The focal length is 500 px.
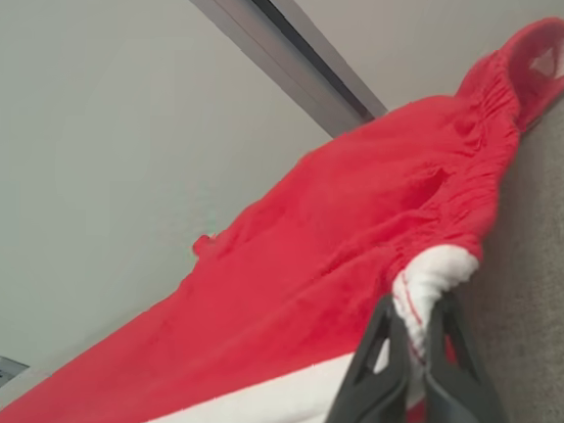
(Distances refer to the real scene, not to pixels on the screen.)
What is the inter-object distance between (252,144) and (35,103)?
233 mm

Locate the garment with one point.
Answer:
[331,263]

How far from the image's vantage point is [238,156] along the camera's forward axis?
615 mm

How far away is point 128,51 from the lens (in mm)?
552

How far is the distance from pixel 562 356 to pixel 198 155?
549mm

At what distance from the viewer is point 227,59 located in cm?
52.8

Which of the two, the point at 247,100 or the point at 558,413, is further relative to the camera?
the point at 247,100

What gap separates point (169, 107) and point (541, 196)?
1.602 ft

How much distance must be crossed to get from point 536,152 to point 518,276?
5.7 centimetres

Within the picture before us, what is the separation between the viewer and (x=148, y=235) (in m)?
0.76

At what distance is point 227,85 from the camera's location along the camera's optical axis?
0.55 m

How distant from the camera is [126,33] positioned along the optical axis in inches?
21.18

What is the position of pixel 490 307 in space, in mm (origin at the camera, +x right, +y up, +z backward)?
(62, -28, -142)

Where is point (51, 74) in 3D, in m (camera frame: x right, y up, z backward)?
(-0.226, 0.137, -0.597)

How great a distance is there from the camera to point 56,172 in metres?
0.70

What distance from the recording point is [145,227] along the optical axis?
742 millimetres
